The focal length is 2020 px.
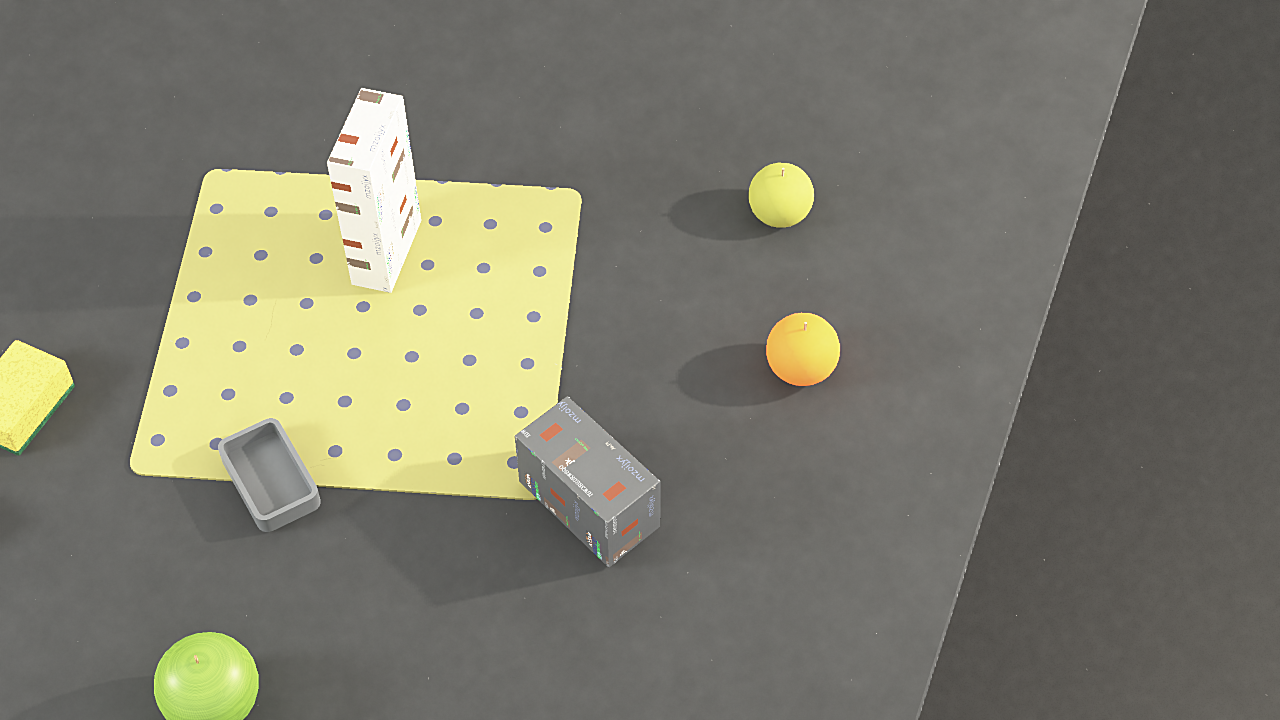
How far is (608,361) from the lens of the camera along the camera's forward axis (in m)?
1.858

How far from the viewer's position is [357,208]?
71.07 inches

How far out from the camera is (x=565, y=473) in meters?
1.696

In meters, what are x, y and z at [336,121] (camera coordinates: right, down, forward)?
(-0.305, -0.240, 2.028)

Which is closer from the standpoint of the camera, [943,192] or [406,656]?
[406,656]

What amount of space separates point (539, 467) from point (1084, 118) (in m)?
0.699

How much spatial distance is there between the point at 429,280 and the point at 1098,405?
1252 millimetres

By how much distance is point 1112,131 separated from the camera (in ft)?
10.227

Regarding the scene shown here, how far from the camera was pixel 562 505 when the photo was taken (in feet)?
5.671

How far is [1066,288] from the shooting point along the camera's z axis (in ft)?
9.658

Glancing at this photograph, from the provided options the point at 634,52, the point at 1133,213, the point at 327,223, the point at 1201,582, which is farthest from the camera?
the point at 1133,213

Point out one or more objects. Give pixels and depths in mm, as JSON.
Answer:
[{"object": "tray", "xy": [269, 474], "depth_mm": 1783}, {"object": "box", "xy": [588, 481], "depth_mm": 1691}]

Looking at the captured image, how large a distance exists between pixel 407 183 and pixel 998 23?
0.657 m

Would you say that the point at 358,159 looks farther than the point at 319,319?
No

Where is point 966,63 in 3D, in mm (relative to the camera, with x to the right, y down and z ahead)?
(335, -304, 2069)

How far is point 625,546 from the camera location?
1.727m

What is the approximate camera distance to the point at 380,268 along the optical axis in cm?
187.2

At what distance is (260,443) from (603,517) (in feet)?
1.114
